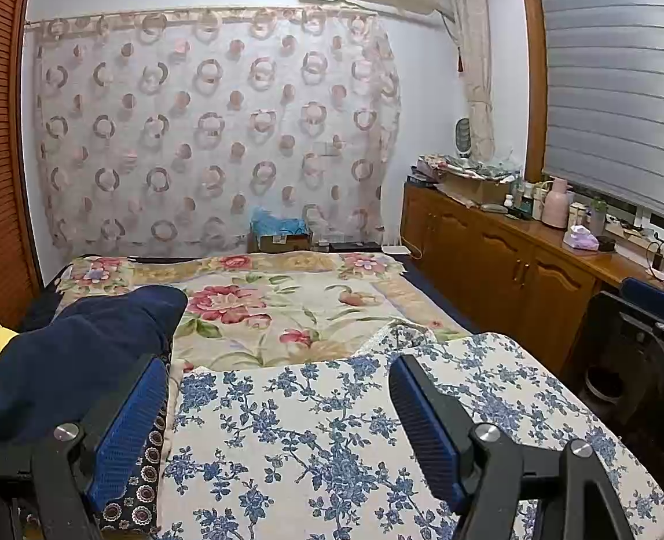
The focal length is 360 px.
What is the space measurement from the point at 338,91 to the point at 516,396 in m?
1.96

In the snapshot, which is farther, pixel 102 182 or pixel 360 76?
pixel 360 76

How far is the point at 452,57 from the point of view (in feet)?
6.79

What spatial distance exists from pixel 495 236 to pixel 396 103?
106.4 centimetres

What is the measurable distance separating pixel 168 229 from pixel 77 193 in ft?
1.99

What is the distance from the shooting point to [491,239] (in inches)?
63.48

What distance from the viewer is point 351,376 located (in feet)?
1.49

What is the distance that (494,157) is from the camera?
6.512 feet

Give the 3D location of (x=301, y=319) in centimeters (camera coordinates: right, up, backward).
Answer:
(-8.9, -14.8, -107.0)

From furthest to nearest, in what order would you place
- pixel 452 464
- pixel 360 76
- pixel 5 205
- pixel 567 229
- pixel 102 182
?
pixel 360 76, pixel 102 182, pixel 567 229, pixel 5 205, pixel 452 464

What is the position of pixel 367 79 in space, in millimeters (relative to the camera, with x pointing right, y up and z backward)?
(250, 1147, -1962)

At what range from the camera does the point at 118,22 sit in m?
1.38

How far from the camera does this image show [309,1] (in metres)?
1.68

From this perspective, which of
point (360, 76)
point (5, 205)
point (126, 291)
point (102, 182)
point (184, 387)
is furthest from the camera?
point (360, 76)

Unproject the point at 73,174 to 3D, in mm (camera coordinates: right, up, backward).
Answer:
(-1451, 561, -1609)

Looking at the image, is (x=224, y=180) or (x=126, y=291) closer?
(x=126, y=291)

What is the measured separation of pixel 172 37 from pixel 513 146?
202.5 centimetres

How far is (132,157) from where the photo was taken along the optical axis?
67.04 inches

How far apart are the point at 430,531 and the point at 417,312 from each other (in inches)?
37.51

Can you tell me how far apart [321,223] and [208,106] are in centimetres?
96.5

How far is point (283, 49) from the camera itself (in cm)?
175.8

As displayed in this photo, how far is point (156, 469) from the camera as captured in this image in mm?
232
